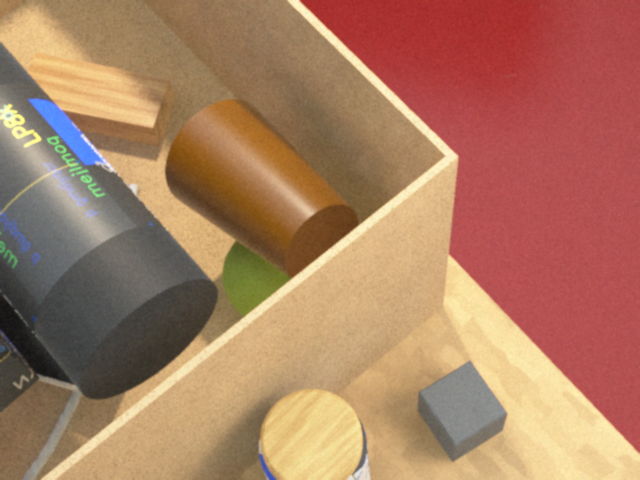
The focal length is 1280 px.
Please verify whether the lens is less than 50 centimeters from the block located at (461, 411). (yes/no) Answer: no
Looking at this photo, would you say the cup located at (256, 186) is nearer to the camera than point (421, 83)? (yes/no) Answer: yes
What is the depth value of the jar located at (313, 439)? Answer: The depth is 71.1 centimeters.
